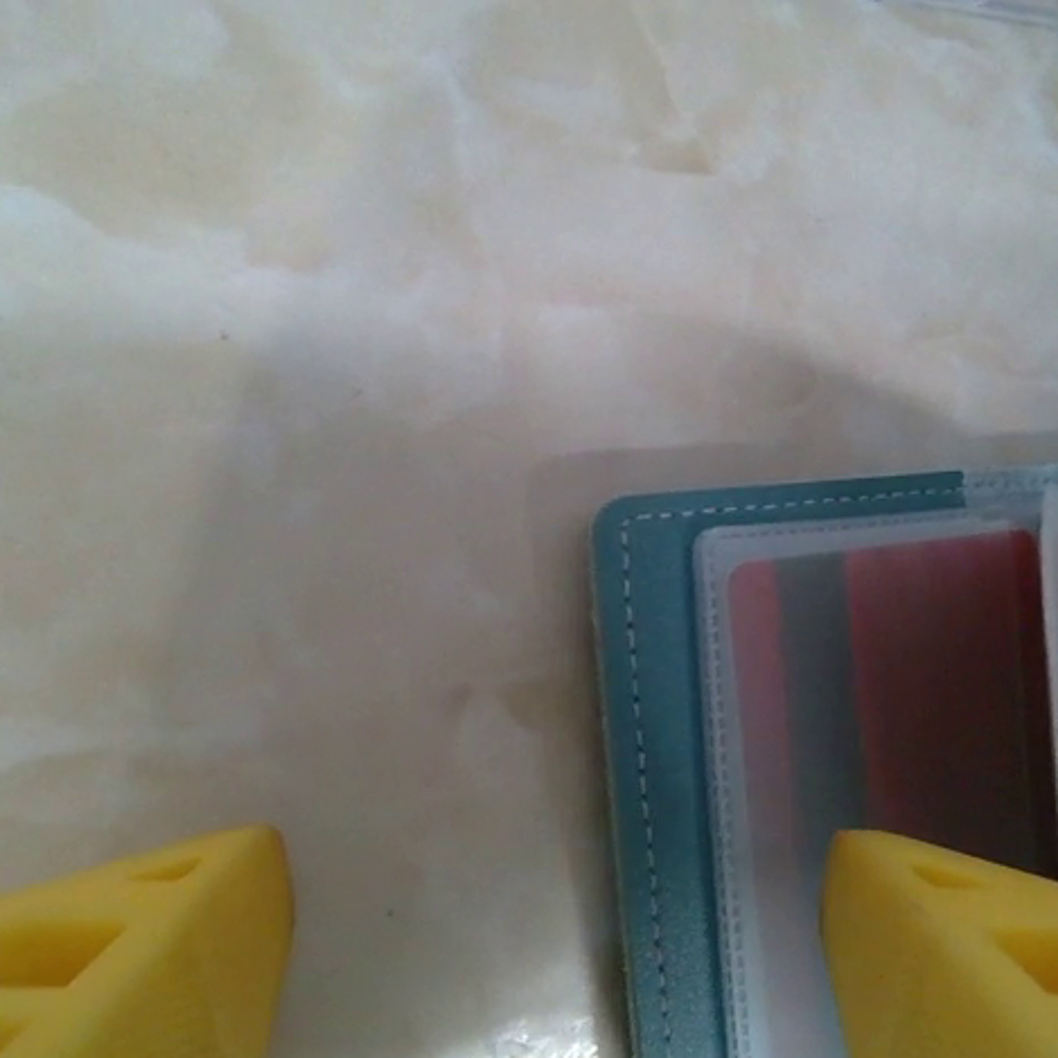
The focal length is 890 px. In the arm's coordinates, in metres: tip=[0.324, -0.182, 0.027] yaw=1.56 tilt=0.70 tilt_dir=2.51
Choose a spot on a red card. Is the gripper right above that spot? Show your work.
Red card: pixel (926, 680)
Spot straight below the gripper: (506, 846)
Offset right in the image ~ 0.055 m
Offset up in the image ~ 0.019 m
Image right, in the arm's axes = (cos(yaw), sin(yaw)) = (cos(1.56), sin(1.56)) = (0.011, 1.000)
Image up, in the arm's axes = (-sin(yaw), cos(yaw)) = (-1.000, 0.011)
Move = offset right * image right + offset up * image up = 0.055 * (0.011, 1.000) + 0.019 * (-1.000, 0.011) = (-0.018, 0.055) m
Target = tip + move = (0.324, -0.182) + (-0.018, 0.055) = (0.306, -0.127) m
Distance to move = sqrt((-0.018)**2 + 0.055**2) = 0.058 m
Lined up (within 0.02 m)? 0.058 >= 0.02, so no
